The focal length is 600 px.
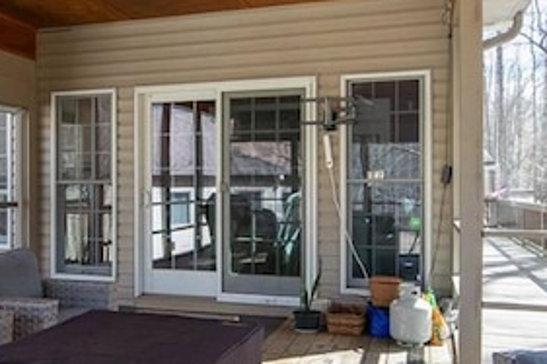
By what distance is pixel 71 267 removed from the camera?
6.32 metres

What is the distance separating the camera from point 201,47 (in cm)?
593

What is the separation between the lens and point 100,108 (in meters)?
6.28

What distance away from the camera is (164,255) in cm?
617

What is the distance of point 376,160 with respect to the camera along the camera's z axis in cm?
556

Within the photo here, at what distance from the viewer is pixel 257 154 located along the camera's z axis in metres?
5.85

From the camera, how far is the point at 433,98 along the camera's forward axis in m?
5.38

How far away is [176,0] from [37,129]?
2.14 meters

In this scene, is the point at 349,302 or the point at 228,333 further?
the point at 349,302

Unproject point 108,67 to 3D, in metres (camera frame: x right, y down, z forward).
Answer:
(-1.76, -1.21, 6.17)

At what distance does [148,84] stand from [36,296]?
2738 millimetres

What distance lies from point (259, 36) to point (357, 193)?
1.77m

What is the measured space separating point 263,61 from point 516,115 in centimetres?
236

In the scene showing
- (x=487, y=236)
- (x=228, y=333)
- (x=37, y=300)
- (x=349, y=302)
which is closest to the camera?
(x=228, y=333)

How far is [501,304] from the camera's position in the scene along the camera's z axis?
13.6 feet

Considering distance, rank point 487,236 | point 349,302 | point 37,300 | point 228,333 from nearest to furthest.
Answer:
point 228,333, point 37,300, point 487,236, point 349,302

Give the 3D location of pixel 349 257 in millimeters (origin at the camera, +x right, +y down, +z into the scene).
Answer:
(674, 695, 5621)

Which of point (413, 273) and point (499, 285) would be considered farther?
point (413, 273)

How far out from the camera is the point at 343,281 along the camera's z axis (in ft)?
18.4

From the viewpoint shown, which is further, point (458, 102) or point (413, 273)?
point (413, 273)

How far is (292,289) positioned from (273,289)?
19cm

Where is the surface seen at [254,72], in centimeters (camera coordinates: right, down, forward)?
(-21, -105, 578)

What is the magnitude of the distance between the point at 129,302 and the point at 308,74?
9.43 feet
